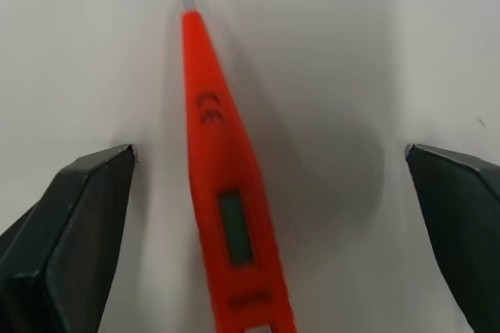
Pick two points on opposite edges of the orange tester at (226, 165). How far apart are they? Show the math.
True size ≈ 1.6 cm
Edges: (190, 174), (255, 159)
Size in the image = sqrt((255 - 190)^2 + (174 - 159)^2) = 67 px
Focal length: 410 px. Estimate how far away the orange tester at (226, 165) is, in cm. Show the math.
Depth = focal length * true size / size in the image = 410 * 1.6 / 67 = 9.8 cm
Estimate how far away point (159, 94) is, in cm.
10.5
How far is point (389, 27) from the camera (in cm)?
11.5
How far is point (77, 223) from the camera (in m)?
0.07
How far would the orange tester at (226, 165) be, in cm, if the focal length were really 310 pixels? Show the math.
Depth = focal length * true size / size in the image = 310 * 1.6 / 67 = 7.4 cm
